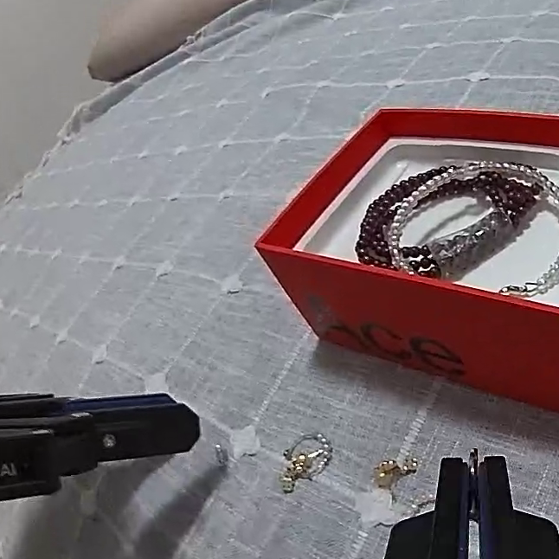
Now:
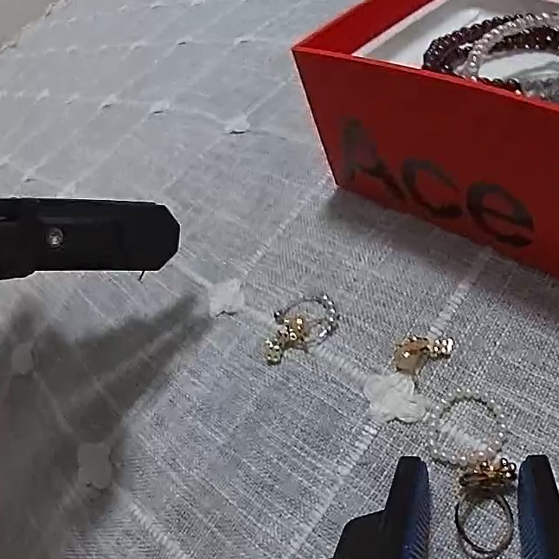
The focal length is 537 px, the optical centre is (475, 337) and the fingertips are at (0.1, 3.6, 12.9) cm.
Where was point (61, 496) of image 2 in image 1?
out of view
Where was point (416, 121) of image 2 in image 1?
[357, 298]
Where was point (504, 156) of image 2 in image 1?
[424, 319]
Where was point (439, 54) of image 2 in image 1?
[373, 222]
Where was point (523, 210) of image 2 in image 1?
[453, 353]
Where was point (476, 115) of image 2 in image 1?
[394, 294]
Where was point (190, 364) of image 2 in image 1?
[226, 498]
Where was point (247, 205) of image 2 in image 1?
[250, 360]
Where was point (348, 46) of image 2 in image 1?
[299, 231]
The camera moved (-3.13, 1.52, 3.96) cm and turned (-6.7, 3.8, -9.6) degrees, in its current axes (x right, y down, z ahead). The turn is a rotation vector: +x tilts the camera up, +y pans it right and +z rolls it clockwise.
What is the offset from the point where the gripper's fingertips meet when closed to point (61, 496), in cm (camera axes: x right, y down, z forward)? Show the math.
Same point in image 1: out of view, so can't triangulate
Depth by eye: about 12.5 cm
Right of the camera: about -12.9 cm
Down from the camera: about 5.0 cm
Offset = (right, down, depth) - fingertips = (-12.9, 5.0, 12.5) - (0.1, 3.6, 12.9) = (-13.0, 1.4, -0.4) cm
Between the fingers? no
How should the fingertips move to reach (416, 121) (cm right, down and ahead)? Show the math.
Same point in image 1: (357, 298)
Lens distortion: too large to triangulate
Depth by eye: about 13.2 cm
Right of the camera: about -1.5 cm
Down from the camera: about -5.6 cm
Offset = (right, down, depth) - fingertips = (-1.5, -5.6, 13.2) - (0.1, 3.6, 12.9) = (-1.6, -9.2, 0.3) cm
Between the fingers? no
